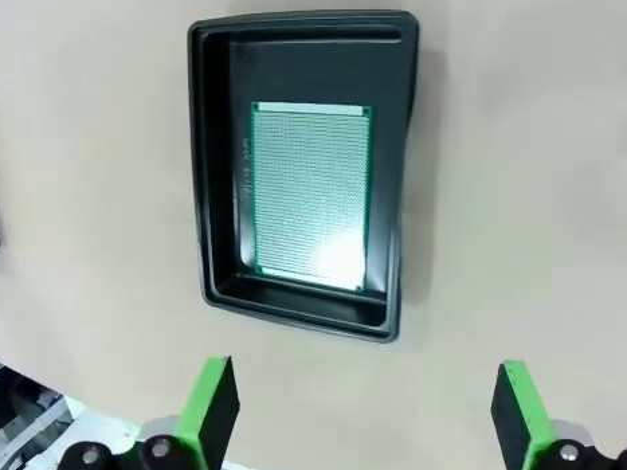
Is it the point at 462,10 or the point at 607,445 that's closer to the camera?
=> the point at 462,10
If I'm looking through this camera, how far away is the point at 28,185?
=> 43.3 centimeters
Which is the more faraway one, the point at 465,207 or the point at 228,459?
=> the point at 228,459
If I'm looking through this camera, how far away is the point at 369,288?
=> 30.9 centimeters
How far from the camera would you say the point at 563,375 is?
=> 27.3 centimeters
